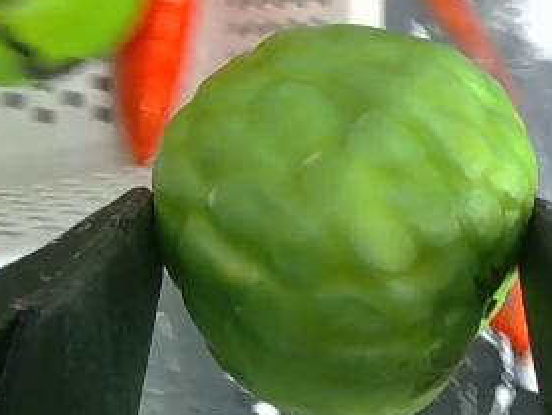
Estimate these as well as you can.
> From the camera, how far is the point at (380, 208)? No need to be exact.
around 11 centimetres
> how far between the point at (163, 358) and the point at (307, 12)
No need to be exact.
around 15 centimetres
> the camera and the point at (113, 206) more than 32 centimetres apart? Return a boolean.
false
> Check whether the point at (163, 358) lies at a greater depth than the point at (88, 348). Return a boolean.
true
